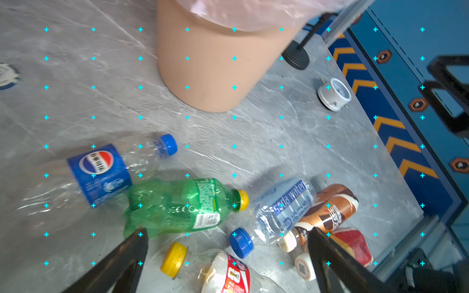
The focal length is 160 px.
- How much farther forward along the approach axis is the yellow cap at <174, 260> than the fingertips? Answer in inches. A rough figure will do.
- 2 in.
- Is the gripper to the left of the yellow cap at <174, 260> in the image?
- No.
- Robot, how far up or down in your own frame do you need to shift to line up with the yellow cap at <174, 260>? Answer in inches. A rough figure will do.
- 4 in down.
